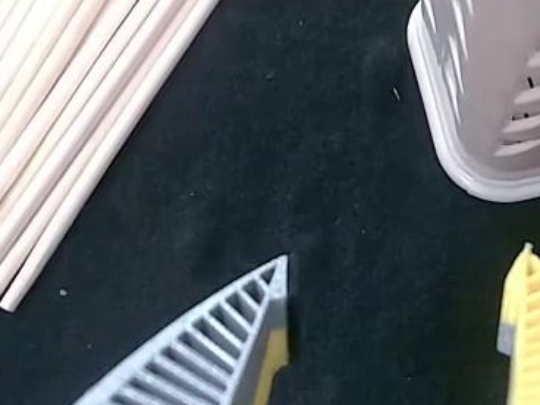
The photo places the surface at <329, 213> at a depth of 19 centimeters.
As far as I can tell, the surface at <260, 99> is 21 centimeters from the camera.
From the camera's viewpoint, the farther of the surface at <15, 212> and the surface at <402, 282> is the surface at <15, 212>.
The camera's distance to the surface at <197, 56> comes out to 21 centimeters.
